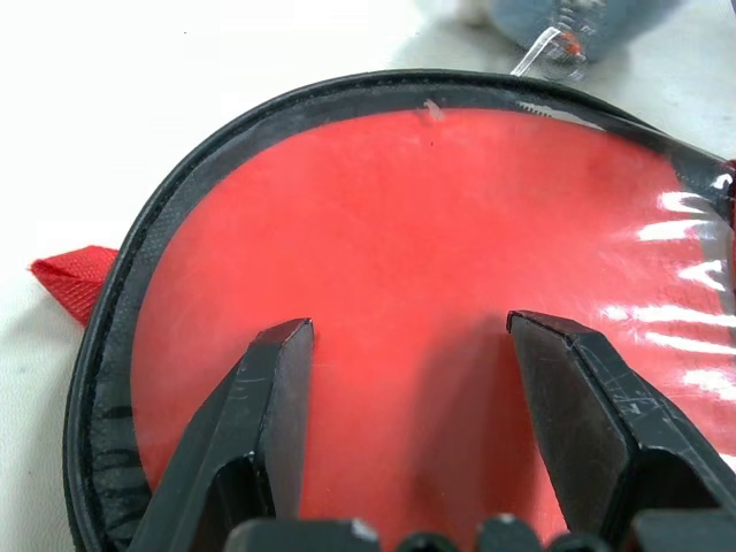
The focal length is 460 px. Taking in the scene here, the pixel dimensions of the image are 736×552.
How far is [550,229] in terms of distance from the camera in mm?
127

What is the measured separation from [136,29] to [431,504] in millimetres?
188

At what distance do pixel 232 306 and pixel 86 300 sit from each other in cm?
3.4

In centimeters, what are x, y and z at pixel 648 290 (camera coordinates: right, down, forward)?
(7.5, 0.3, 12.0)

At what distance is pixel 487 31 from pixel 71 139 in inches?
6.04

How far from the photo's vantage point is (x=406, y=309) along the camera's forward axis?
113 mm

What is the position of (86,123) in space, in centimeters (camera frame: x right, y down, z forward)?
(-9.1, -5.0, 14.4)

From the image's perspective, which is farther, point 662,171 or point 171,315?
point 662,171

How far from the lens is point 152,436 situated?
92 millimetres

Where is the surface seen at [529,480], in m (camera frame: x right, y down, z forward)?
(0.034, 0.043, 0.095)

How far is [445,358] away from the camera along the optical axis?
10.8 cm

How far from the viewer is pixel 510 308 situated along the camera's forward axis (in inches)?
4.55

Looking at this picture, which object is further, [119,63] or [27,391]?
[119,63]

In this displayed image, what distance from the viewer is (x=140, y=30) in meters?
0.167

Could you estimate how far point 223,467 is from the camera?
0.059m

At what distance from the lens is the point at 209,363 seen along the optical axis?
10.1cm

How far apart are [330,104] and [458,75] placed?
4.4cm

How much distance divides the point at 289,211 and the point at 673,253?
0.108 metres

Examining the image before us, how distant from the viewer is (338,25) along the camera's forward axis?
174 millimetres
